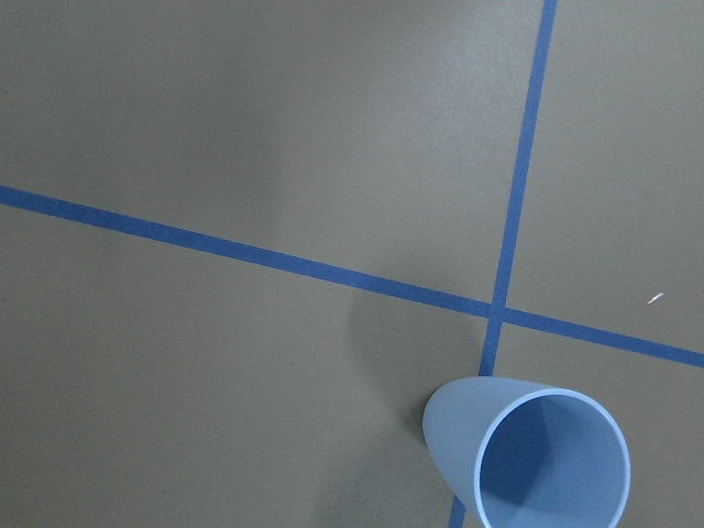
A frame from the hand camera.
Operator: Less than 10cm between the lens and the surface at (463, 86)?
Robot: No.
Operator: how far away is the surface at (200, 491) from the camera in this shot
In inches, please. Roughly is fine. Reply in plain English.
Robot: From where the picture was taken, the surface at (200, 491) is about 12in away.
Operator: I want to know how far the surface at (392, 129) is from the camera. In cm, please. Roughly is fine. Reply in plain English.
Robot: The z-distance from the camera to the surface at (392, 129) is 33cm.
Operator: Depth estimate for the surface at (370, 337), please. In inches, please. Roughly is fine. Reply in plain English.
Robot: The range from the camera to the surface at (370, 337) is 13in.
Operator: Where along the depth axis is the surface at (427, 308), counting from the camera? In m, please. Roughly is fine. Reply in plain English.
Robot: The distance from the camera to the surface at (427, 308) is 0.33m.
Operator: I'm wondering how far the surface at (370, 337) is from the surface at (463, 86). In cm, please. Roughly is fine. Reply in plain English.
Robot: The real-world distance between the surface at (463, 86) and the surface at (370, 337) is approximately 18cm.
